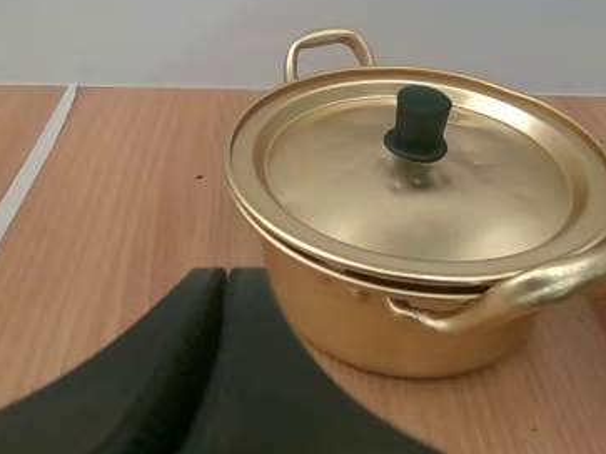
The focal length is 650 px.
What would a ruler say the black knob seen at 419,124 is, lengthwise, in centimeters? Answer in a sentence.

I'd guess 3.1 centimeters.

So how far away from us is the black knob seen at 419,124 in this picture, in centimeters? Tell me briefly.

About 26.9 centimeters.

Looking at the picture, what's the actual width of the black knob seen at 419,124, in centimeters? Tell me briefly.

Close to 2.1 centimeters.

